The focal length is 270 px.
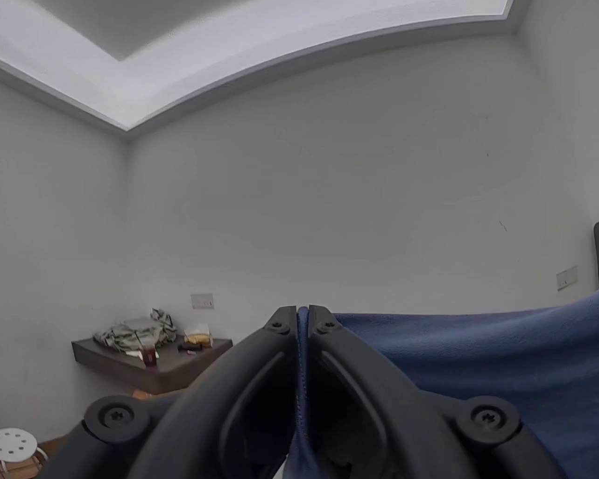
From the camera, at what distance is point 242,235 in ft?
5.15

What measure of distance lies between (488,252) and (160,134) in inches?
94.51

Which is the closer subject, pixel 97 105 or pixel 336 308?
pixel 336 308

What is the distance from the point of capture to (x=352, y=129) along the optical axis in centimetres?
139.1

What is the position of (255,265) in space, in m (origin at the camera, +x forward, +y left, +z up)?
(1.541, 0.257, -0.155)

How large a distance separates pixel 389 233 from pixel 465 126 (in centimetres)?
75.4

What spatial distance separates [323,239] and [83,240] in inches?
65.60

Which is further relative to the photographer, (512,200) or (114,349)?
(114,349)

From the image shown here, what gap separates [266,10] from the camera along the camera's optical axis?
4.059 ft

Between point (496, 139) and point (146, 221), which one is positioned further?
point (146, 221)

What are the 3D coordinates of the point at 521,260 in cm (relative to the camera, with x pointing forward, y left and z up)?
(109.9, -117.7, -16.6)

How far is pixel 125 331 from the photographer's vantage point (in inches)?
52.86

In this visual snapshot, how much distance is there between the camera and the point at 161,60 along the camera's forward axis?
1480 millimetres

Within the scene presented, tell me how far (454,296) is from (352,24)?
5.865 ft

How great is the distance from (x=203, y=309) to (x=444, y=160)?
169.5cm

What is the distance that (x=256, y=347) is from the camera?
8.6 centimetres

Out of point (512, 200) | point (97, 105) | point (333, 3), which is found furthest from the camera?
point (97, 105)

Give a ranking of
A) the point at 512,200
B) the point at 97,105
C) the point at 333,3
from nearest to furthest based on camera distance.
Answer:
the point at 512,200 < the point at 333,3 < the point at 97,105

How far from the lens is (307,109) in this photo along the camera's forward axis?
1475 mm

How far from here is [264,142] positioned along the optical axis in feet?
5.09

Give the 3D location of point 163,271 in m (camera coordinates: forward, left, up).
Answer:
(1.755, 0.969, -0.256)

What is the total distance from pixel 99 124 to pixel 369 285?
2262 millimetres

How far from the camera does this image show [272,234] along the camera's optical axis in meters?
1.51
